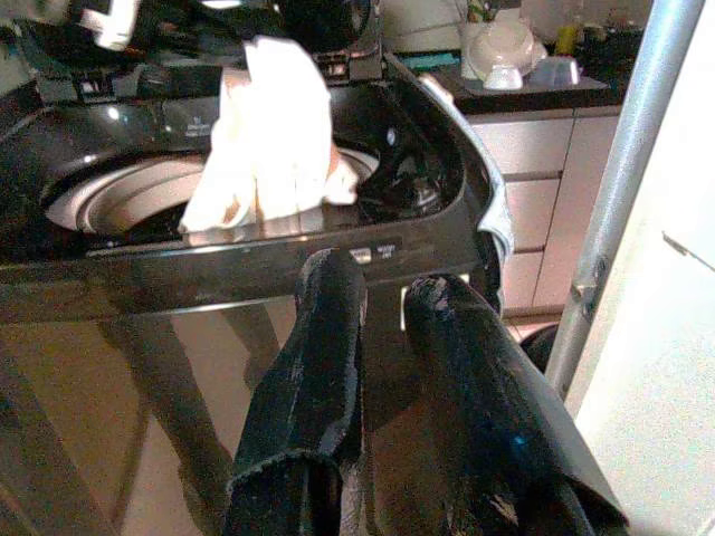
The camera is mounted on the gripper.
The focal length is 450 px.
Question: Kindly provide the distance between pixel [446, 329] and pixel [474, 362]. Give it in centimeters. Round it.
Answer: ~1 centimeter

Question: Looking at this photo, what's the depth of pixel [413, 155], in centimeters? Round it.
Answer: Estimated at 46 centimeters.

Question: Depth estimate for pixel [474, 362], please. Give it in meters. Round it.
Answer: About 0.07 meters from the camera.

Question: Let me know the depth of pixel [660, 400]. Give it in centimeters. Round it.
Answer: 34 centimeters.

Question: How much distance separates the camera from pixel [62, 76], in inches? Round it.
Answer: The depth is 24 inches.

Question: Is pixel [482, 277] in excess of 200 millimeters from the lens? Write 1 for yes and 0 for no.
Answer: 1

